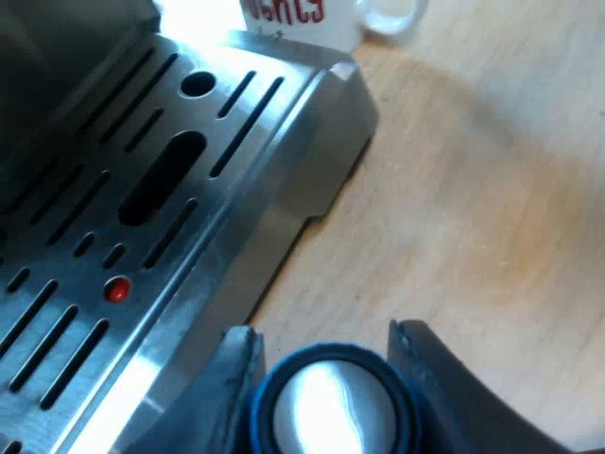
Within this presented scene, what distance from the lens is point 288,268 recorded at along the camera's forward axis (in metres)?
0.282

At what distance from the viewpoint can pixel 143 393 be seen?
7.92 inches

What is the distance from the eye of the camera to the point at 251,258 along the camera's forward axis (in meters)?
0.240

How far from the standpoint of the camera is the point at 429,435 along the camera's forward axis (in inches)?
3.68

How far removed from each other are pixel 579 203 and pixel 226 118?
173mm

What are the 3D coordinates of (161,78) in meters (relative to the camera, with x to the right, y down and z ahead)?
(-0.076, -0.083, 0.293)

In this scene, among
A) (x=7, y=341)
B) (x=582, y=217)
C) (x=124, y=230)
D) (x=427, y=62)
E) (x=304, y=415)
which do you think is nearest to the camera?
(x=304, y=415)

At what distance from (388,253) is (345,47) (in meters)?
0.152

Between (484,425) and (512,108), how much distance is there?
27.5 cm

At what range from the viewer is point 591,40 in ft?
1.116

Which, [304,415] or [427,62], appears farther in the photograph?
[427,62]

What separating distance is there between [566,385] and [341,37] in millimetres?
236

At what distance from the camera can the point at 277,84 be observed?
0.275 metres

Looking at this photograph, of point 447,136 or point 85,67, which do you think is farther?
point 447,136

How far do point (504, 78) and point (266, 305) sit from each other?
0.192 m

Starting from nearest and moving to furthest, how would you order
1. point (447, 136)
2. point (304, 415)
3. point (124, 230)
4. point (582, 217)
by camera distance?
point (304, 415) → point (124, 230) → point (582, 217) → point (447, 136)

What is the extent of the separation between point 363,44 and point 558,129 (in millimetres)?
134

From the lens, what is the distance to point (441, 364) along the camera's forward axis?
0.095m

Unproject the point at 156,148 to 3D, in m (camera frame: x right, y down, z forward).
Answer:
(-0.071, -0.042, 0.263)

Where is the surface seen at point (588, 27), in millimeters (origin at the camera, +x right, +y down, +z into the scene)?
(167, -128, 346)

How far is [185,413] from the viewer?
0.276 feet

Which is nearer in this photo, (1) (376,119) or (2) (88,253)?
(2) (88,253)

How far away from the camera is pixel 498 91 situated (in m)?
0.329
